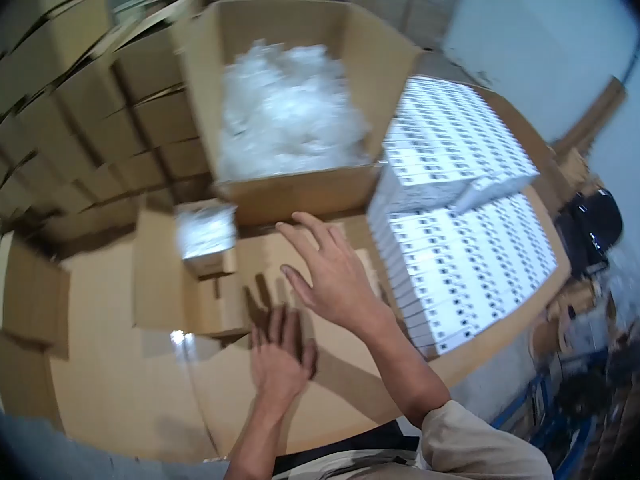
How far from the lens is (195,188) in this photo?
43.5 cm

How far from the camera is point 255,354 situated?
37.3 cm

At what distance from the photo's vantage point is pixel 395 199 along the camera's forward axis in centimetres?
42.5

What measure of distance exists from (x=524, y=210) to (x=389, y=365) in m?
0.595

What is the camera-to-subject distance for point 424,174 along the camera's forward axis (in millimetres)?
392

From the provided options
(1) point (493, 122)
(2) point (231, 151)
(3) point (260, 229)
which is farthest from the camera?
(1) point (493, 122)

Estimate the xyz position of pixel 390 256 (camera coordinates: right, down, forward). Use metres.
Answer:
(0.138, 0.034, 0.473)

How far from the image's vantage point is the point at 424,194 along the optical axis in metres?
0.420

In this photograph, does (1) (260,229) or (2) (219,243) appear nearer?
(2) (219,243)

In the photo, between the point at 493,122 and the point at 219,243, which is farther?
the point at 493,122

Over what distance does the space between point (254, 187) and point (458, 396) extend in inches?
58.81

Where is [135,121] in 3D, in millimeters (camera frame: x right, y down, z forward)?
(-267, -167, 249)

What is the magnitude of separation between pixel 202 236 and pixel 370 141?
339 millimetres

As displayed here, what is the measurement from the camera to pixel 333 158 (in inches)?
16.52

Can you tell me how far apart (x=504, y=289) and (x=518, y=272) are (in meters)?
0.075

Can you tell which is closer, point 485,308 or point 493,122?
point 485,308

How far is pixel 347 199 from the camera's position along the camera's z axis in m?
0.476

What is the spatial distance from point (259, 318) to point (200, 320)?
10.8cm

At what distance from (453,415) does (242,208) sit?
48.3cm

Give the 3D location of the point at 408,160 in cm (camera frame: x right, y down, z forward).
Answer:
(15.8, -14.0, 40.1)

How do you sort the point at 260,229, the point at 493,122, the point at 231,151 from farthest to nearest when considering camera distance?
1. the point at 493,122
2. the point at 260,229
3. the point at 231,151

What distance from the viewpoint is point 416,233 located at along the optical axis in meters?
0.438

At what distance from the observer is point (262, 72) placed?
363 mm
